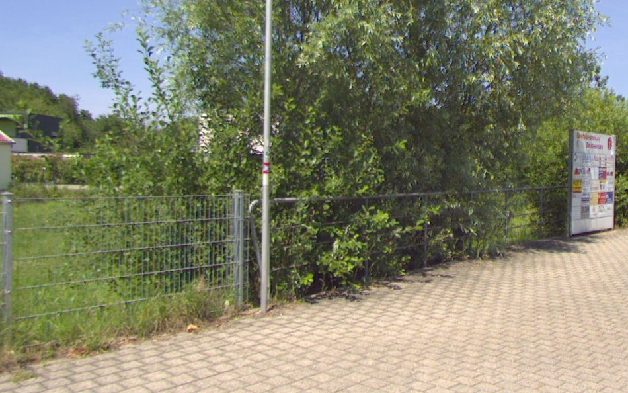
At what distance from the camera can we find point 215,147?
6.63 metres

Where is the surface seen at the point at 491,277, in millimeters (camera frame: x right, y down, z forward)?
(2222, 978, 8018)

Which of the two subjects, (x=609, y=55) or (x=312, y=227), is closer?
(x=312, y=227)

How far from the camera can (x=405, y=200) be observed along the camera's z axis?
8542 millimetres

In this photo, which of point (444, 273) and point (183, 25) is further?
point (444, 273)

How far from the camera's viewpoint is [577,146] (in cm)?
1274

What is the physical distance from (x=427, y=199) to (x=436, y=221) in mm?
488

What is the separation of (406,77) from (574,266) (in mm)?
3633

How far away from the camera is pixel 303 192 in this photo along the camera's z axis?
7.07 metres

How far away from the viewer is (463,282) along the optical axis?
7762 millimetres

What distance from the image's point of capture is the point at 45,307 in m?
9.87

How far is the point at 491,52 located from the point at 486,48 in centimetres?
181

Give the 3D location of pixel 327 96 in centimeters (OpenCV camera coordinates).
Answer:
(21, -136, 938)

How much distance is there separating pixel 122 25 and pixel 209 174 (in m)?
1.96

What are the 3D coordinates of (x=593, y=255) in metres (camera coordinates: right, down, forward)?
(4.43, 0.91, 9.98)

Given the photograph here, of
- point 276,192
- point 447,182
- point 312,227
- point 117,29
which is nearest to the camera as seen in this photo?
point 312,227

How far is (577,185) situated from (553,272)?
4726mm

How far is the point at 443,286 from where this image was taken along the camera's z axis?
24.6 feet

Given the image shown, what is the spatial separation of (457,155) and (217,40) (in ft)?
13.2

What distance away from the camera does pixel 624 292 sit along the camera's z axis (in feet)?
24.5

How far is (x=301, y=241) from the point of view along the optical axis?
7.98 metres

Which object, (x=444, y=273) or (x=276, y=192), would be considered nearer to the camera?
(x=276, y=192)

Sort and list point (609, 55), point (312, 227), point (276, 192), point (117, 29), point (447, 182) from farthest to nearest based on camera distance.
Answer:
1. point (609, 55)
2. point (447, 182)
3. point (117, 29)
4. point (276, 192)
5. point (312, 227)
